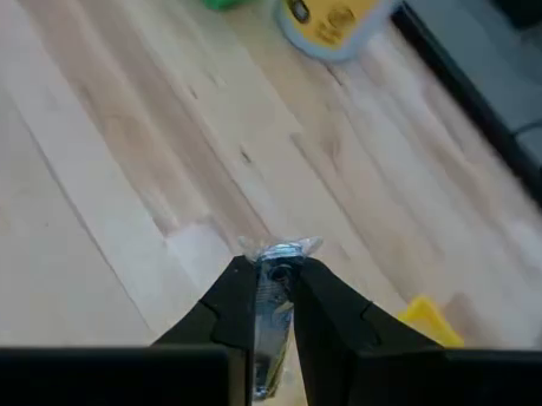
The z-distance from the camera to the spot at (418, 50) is 502 millimeters.
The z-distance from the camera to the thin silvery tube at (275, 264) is 100 millimeters.
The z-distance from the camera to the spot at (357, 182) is 385 millimeters.
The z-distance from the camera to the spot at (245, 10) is 409 millimeters.
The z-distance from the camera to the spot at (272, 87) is 385 millimeters.
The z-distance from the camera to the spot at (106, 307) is 254 millimeters.
